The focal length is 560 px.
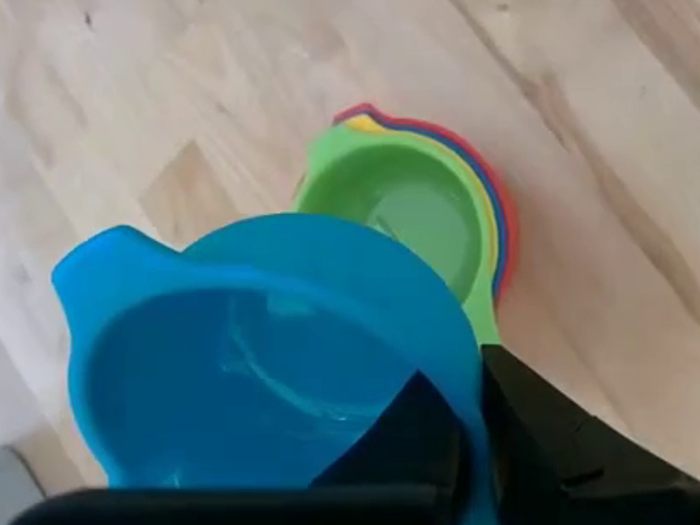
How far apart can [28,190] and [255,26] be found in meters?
0.175

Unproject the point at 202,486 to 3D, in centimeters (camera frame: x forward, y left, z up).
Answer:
(11.5, 2.9, -4.5)

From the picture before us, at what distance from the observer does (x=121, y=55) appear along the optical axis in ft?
1.036

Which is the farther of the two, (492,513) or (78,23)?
(78,23)

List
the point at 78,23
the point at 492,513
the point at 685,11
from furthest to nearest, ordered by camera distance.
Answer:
the point at 78,23, the point at 685,11, the point at 492,513

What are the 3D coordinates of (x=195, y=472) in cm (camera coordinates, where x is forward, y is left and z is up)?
(11.6, 3.1, -4.3)

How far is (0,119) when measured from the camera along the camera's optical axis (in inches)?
14.09

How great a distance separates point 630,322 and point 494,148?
0.298 ft

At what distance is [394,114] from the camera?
9.84 inches

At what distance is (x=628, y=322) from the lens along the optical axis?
0.211m

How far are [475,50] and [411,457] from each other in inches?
8.22

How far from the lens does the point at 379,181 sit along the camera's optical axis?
0.680 feet

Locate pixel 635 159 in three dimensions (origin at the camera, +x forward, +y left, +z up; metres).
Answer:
(0.207, -0.112, 0.041)

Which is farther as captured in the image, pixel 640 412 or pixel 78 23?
pixel 78 23

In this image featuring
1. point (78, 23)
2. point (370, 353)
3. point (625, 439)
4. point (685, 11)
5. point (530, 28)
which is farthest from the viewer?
point (78, 23)

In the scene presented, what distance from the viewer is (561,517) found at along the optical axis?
2.26 inches

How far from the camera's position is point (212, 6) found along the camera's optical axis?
0.289 meters

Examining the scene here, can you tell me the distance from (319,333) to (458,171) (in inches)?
3.27

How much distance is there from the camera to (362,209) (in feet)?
0.705

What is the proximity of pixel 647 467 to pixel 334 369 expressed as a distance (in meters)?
0.075

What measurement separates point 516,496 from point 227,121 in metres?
0.252

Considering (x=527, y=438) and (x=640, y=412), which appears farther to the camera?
(x=640, y=412)

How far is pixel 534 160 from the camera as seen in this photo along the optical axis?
0.225 metres
